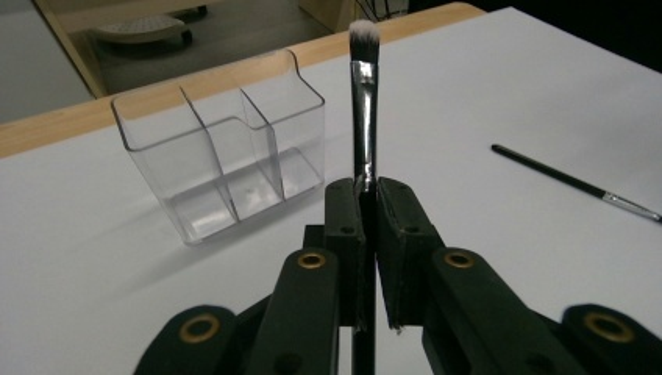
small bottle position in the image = small bottle not found
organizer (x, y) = x=222, y=153
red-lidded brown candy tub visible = no
